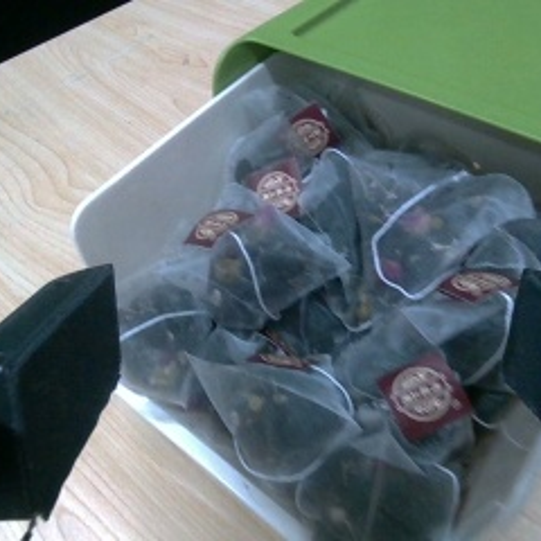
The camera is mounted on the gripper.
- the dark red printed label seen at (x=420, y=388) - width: 0.8 inches.
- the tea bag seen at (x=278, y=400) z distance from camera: 5.3 inches.
